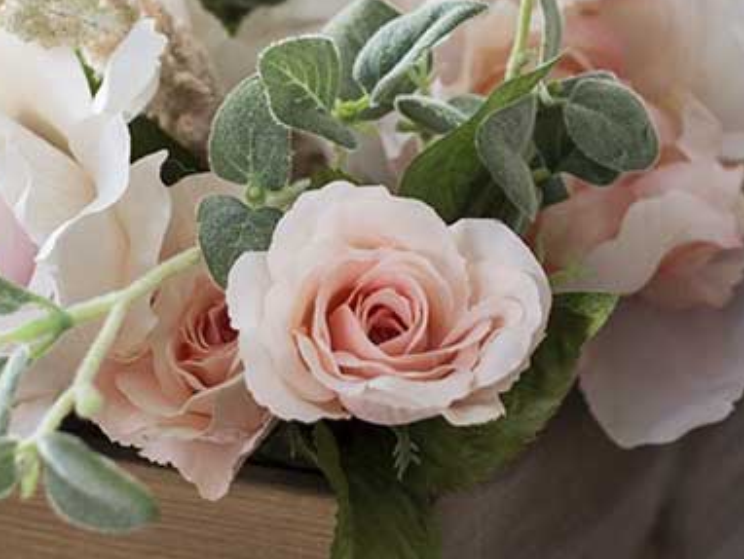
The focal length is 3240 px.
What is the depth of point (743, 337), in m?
0.892
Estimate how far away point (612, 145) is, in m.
0.779
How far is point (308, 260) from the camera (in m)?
0.769
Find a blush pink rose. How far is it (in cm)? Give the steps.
Pixel: (384, 310)
Opposite edges: (228, 306), (548, 314)
Apparent size = √((548 - 228)² + (314 - 306)²) = 320 px
Actual size ≈ 7.6 cm
Distance = focal length · actual size / apparent size = 3240 · 7.6 / 320 = 77.0 cm
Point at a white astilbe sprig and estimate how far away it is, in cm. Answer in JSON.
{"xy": [61, 16], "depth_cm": 78.3}
